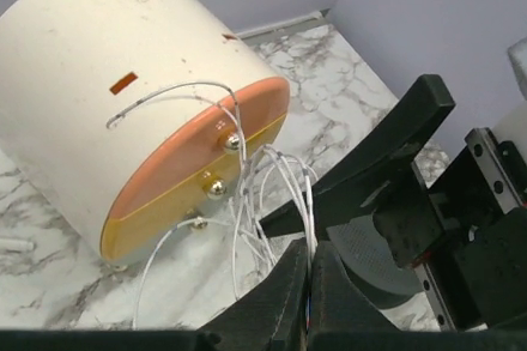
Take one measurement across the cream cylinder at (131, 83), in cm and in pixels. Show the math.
Actual size ≈ 22.0 cm
Edge pixels: (30, 179), (208, 12)
Apparent size = √((208 − 30)² + (179 − 12)²) = 244 px
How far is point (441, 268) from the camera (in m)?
0.258
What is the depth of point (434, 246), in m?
0.249
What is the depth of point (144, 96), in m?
0.350
